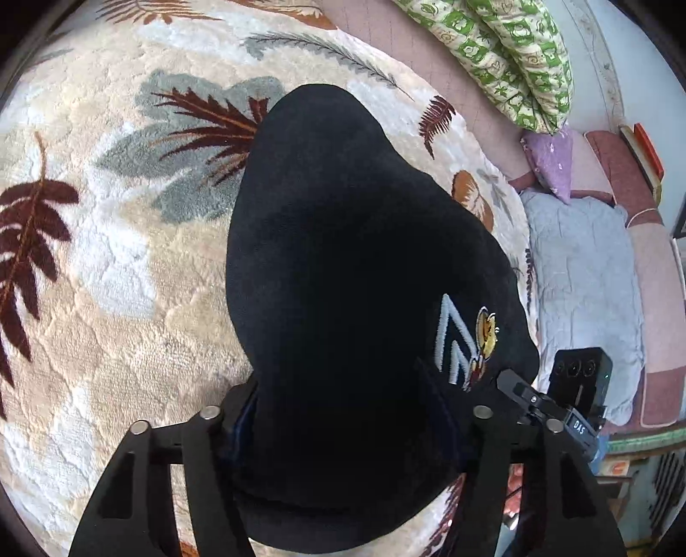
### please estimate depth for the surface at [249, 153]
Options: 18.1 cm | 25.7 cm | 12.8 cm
12.8 cm

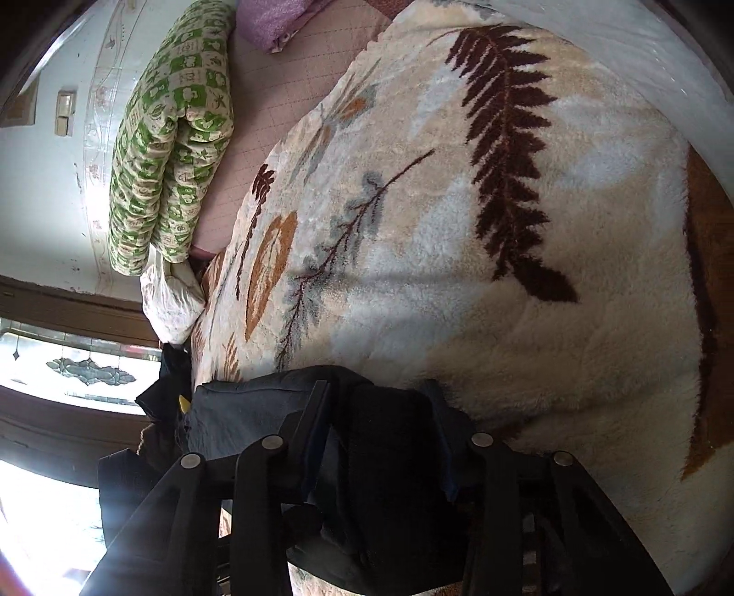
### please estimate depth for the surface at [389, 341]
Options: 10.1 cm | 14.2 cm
14.2 cm

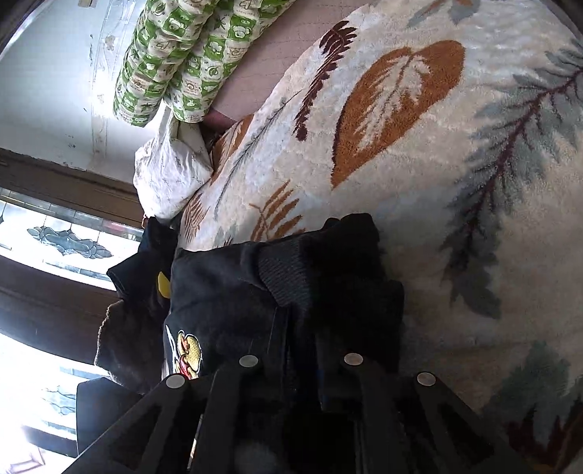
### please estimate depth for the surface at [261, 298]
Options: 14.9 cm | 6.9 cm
14.9 cm

